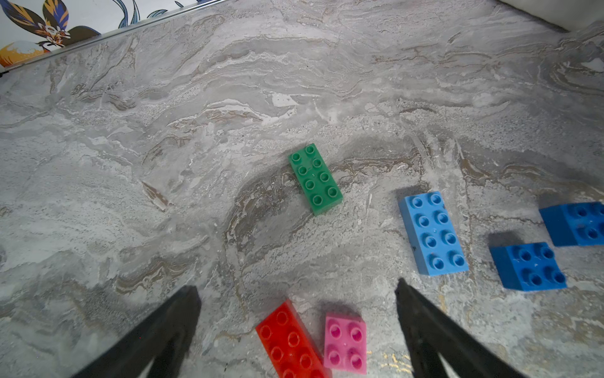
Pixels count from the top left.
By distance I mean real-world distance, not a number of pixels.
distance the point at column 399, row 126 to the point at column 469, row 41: 6.0 inches.
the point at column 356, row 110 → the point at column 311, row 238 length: 6.0 inches.
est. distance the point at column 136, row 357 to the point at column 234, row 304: 6.0 inches.
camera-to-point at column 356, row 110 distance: 10.0 inches.
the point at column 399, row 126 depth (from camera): 9.5 inches.
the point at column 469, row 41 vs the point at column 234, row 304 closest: The point at column 234, row 304.
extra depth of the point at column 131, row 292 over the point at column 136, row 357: 6.0 inches.
